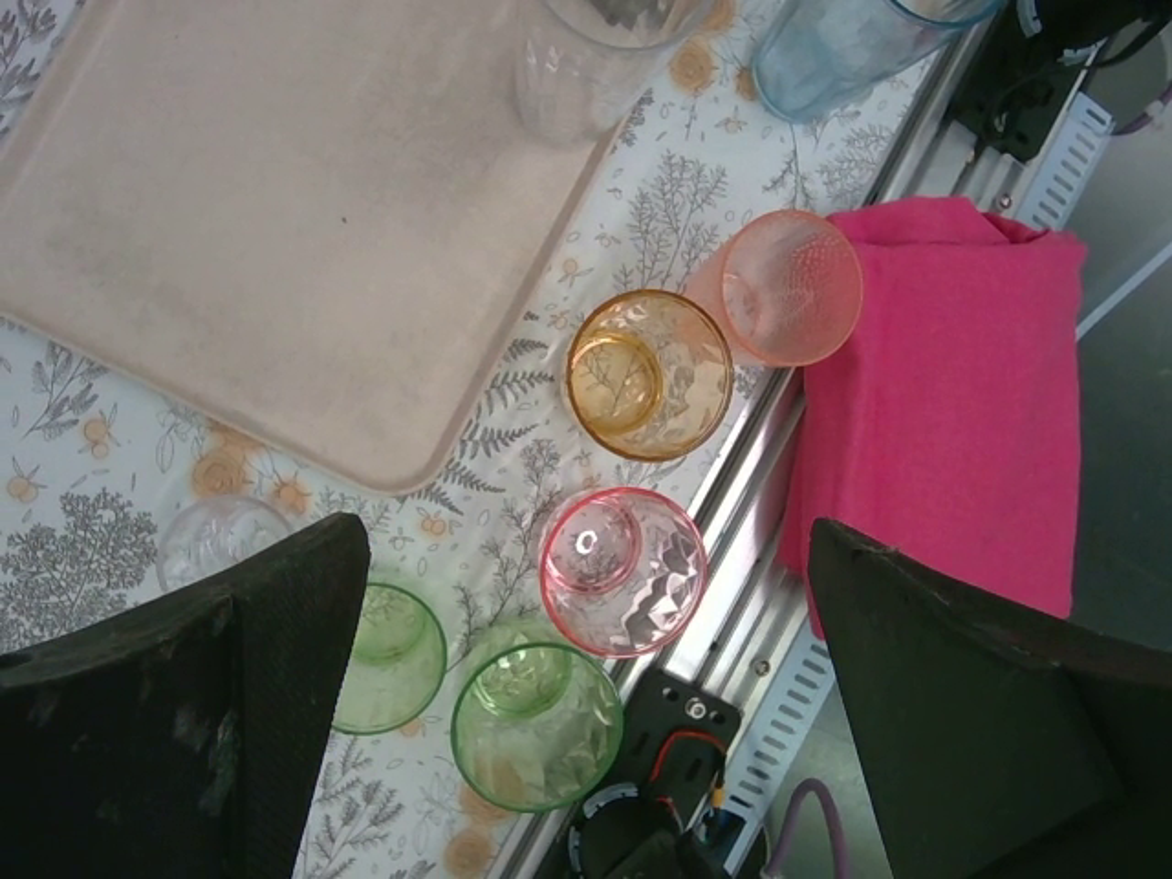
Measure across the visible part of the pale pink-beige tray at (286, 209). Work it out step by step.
Physical size ~ 27.2 cm
Opposite edges: (57, 60), (528, 293)
Size in pixels = sqrt((528 - 57)**2 + (293 - 60)**2) = 525 px
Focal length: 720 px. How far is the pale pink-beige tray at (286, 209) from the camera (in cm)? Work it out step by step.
Depth = focal length * physical size / size in pixels = 720 * 27.2 / 525 = 37.3 cm
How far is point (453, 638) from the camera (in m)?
0.424
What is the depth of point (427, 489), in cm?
41.8
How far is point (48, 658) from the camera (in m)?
0.075
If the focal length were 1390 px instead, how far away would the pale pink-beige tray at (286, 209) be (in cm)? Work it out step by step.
Depth = focal length * physical size / size in pixels = 1390 * 27.2 / 525 = 72.0 cm
